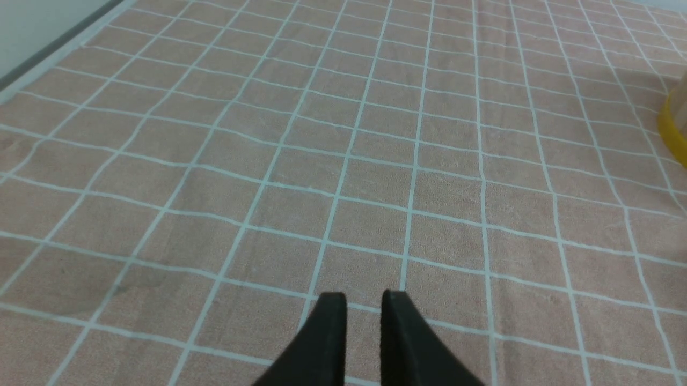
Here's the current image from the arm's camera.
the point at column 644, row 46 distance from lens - 0.585 m
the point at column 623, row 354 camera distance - 0.258 m
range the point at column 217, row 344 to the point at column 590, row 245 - 0.239 m
